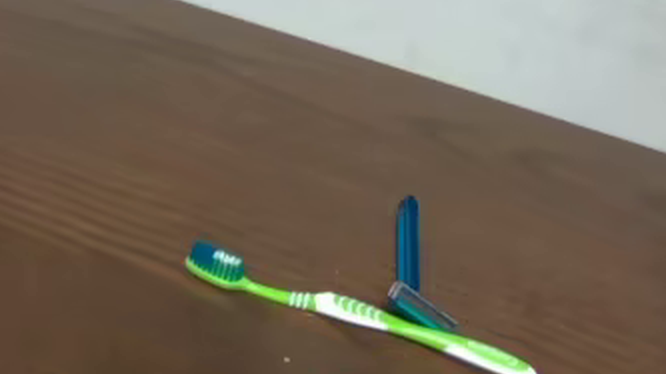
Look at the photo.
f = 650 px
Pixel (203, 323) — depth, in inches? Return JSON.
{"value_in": 12.4}

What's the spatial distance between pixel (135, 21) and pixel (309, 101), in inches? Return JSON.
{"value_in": 7.1}

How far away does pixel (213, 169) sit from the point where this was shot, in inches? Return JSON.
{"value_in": 16.5}

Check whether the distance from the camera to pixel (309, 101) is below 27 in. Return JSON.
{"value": true}

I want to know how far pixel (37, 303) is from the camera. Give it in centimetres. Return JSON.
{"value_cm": 30.4}

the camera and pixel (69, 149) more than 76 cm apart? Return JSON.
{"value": false}

